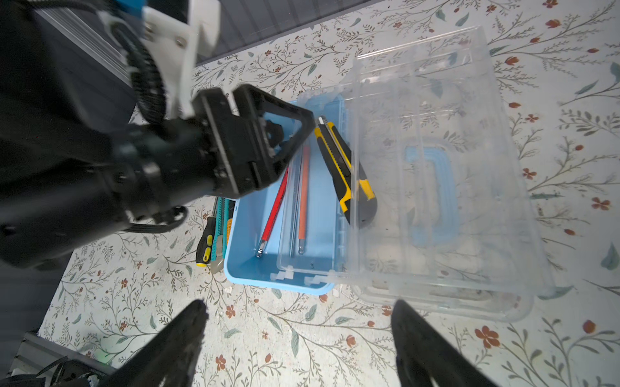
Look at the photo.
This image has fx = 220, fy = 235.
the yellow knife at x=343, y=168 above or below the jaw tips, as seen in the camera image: above
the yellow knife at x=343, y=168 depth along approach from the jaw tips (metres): 0.18
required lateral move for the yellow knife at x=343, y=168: right
